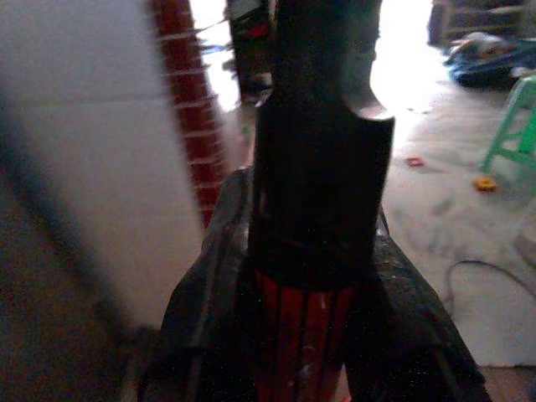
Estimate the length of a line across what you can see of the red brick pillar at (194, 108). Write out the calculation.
True span ≈ 6.5 cm
Edges: (176, 113), (216, 104)
Span in pixels = √((216 − 176)² + (113 − 104)²) = 41 px
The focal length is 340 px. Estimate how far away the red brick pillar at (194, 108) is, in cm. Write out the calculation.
Distance = focal length × true span / span in pixels = 340 × 6.5 / 41 = 53.9 cm
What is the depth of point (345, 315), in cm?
6.4
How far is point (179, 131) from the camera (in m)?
0.551
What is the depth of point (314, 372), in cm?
7.1
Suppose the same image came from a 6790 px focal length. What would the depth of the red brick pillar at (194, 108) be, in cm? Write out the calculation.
Distance = focal length × true span / span in pixels = 6790 × 6.5 / 41 = 1076.5 cm
